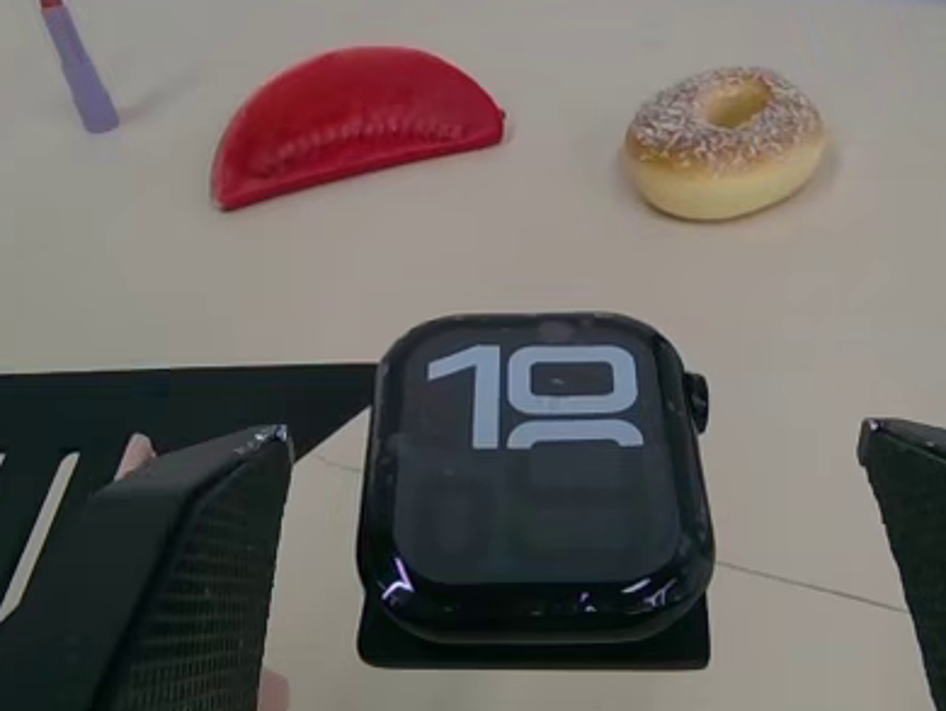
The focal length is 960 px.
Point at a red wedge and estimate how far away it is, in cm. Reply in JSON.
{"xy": [348, 117], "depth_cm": 46.0}
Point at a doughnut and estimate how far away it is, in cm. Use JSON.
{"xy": [724, 141], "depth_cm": 40.1}
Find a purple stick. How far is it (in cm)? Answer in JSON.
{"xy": [76, 54], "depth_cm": 49.9}
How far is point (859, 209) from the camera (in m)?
0.412
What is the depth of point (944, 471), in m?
0.089
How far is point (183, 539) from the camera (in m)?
0.074
